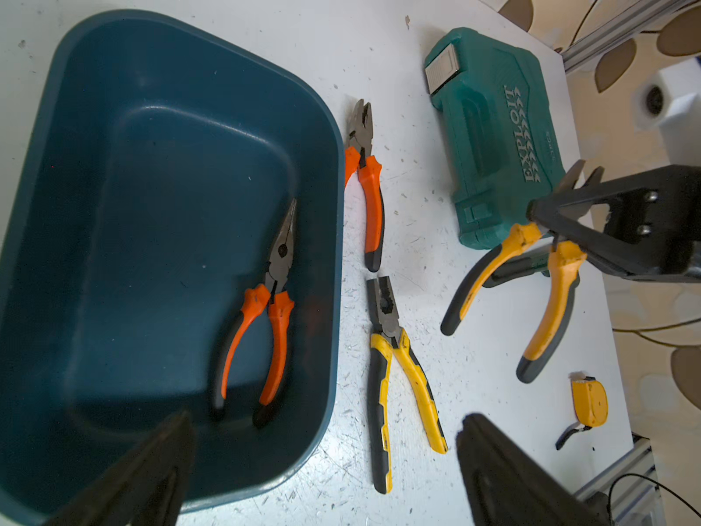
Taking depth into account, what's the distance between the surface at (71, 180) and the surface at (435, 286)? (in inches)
Roughly 12.6 in.
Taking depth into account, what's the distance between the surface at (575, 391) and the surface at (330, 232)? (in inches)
Roughly 18.4 in.
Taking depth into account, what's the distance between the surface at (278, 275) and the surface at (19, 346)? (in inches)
Roughly 5.6 in.
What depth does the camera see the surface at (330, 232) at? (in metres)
That's 0.208 m.
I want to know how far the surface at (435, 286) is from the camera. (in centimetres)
About 34.1 cm.
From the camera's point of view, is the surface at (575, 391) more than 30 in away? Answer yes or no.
no
